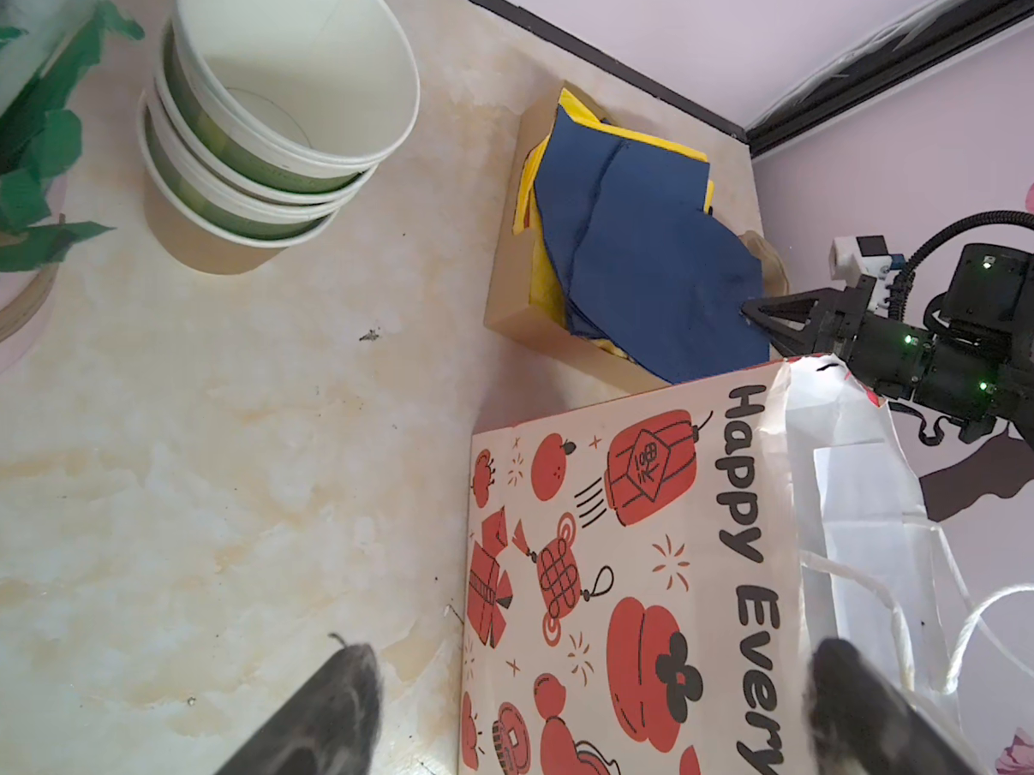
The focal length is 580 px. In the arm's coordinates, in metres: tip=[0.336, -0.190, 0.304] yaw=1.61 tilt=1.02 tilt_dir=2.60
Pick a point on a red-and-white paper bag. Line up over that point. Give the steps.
Red-and-white paper bag: at (612, 574)
Going straight down, the gripper lands at: (209, 603)
Error right in the picture ~ 0.138 m
Error up in the picture ~ 0.012 m
Picture right, in the arm's axes = (cos(yaw), sin(yaw)) = (cos(1.61), sin(1.61)) = (-0.039, 0.999)
Picture up, in the arm's axes = (-sin(yaw), cos(yaw)) = (-0.999, -0.039)
Move = error right * picture right + error up * picture up = 0.138 * (-0.039, 0.999) + 0.012 * (-0.999, -0.039) = (-0.017, 0.137) m
Goal = tip + move = (0.336, -0.190) + (-0.017, 0.137) = (0.319, -0.053) m
Distance to move = sqrt((-0.017)**2 + 0.137**2) = 0.138 m
Lined up before moving (within 0.02 m)? 0.138 >= 0.02, so no
